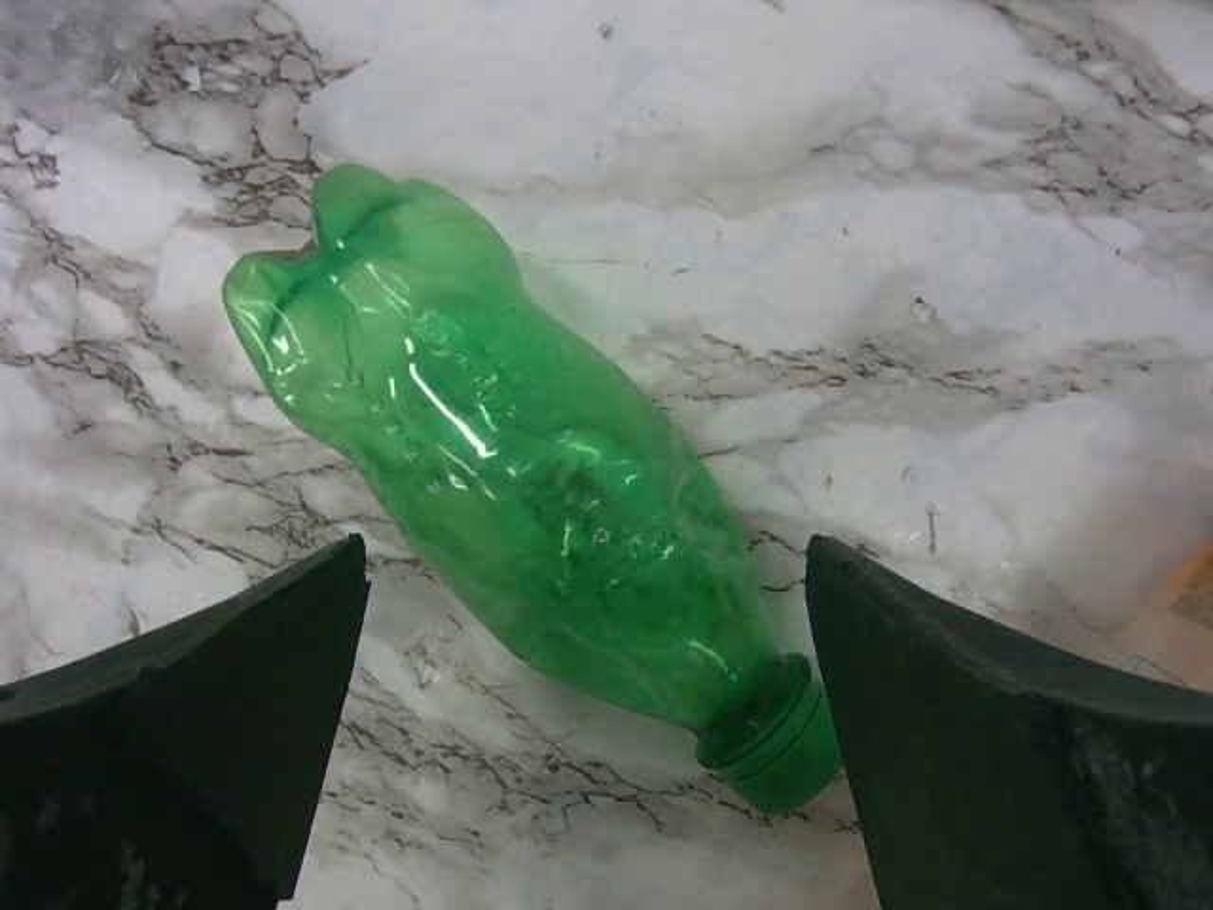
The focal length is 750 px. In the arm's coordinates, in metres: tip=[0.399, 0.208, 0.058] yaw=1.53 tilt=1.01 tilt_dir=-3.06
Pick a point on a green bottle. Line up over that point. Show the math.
Green bottle: at (533, 474)
Going straight down, the gripper lands at: (583, 557)
Gap right in the picture ≈ -0.008 m
Gap up in the picture ≈ 0.016 m
Picture right, in the arm's axes = (cos(yaw), sin(yaw)) = (cos(1.53), sin(1.53)) = (0.041, 0.999)
Picture up, in the arm's axes = (-sin(yaw), cos(yaw)) = (-0.999, 0.041)
Move = gap right * picture right + gap up * picture up = -0.008 * (0.041, 0.999) + 0.016 * (-0.999, 0.041) = (-0.016, -0.007) m
Goal = tip + move = (0.399, 0.208) + (-0.016, -0.007) = (0.383, 0.201) m
Length of the move = sqrt((-0.016)^2 + (-0.007)^2) = 0.017 m
Already lined up (within 0.02 m)? 0.017 < 0.02, so yes
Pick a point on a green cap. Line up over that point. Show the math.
Green cap: at (785, 766)
Going straight down, the gripper lands at: (583, 557)
Gap right in the picture ≈ 0.039 m
Gap up in the picture ≈ -0.043 m
Picture right, in the arm's axes = (cos(yaw), sin(yaw)) = (cos(1.53), sin(1.53)) = (0.041, 0.999)
Picture up, in the arm's axes = (-sin(yaw), cos(yaw)) = (-0.999, 0.041)
Move = gap right * picture right + gap up * picture up = 0.039 * (0.041, 0.999) + (-0.043) * (-0.999, 0.041) = (0.045, 0.037) m
Goal = tip + move = (0.399, 0.208) + (0.045, 0.037) = (0.444, 0.245) m
Length of the move = sqrt(0.045^2 + 0.037^2) = 0.058 m
Already lined up (within 0.02 m)? 0.058 >= 0.02, so no
